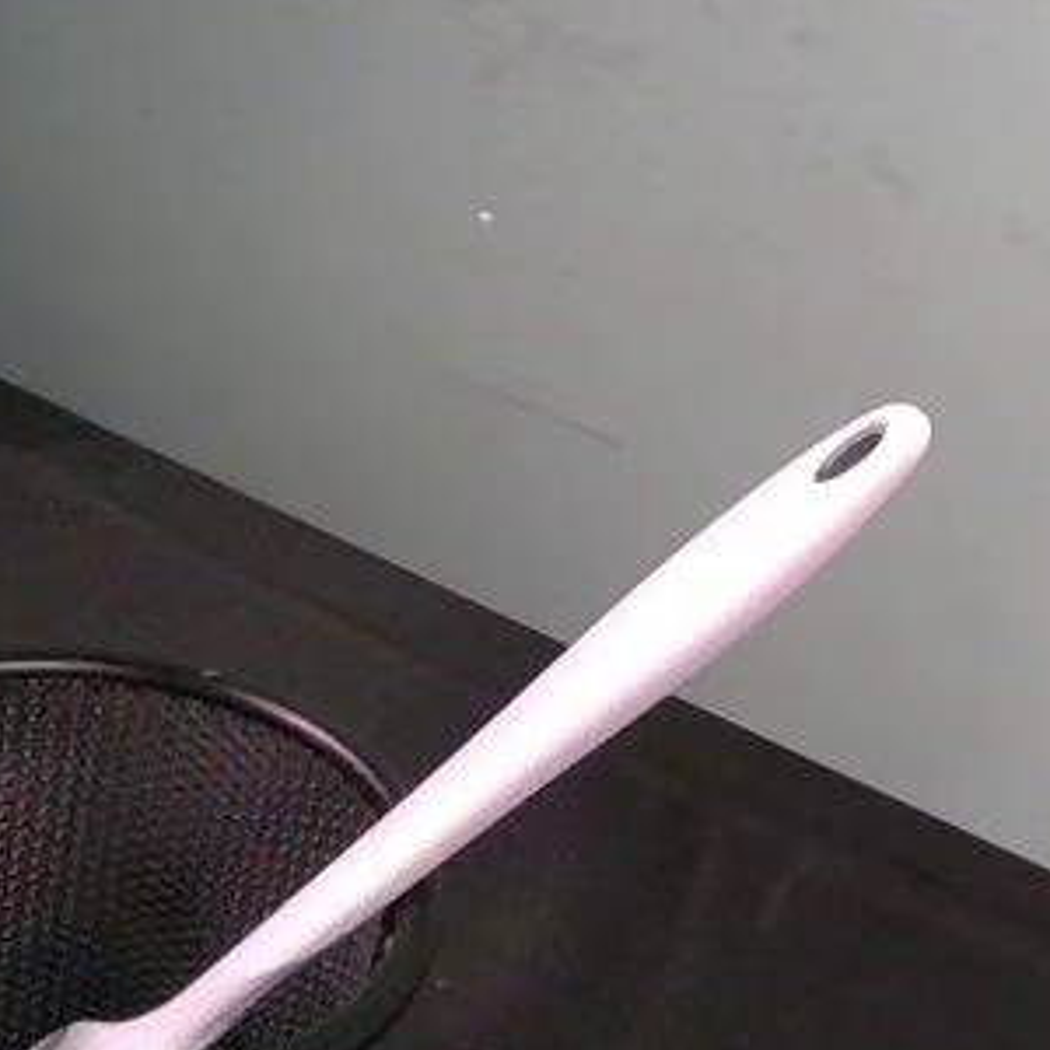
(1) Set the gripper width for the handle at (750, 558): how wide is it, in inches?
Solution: Around 0.5 inches
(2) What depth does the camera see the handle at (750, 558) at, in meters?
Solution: Around 0.177 meters
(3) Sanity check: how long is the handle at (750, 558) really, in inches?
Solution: Around 5.3 inches
